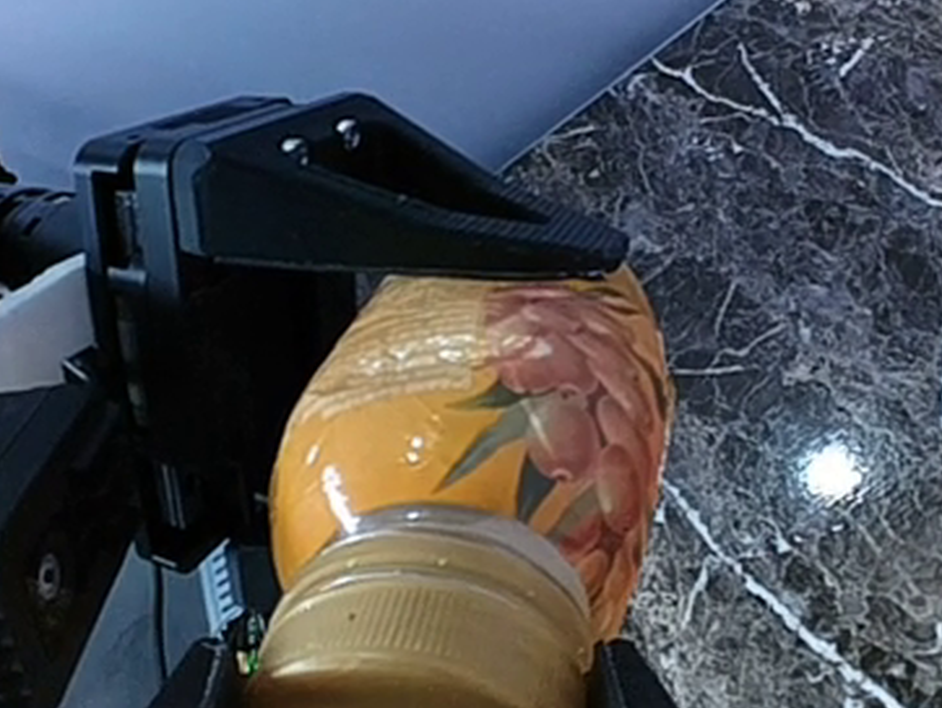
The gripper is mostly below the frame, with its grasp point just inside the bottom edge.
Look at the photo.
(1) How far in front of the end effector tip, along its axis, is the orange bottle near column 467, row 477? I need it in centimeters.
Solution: around 2.4 centimeters
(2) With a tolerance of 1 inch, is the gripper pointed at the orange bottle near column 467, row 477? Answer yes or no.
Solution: yes
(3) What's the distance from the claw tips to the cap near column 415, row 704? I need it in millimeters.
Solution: around 13 millimeters
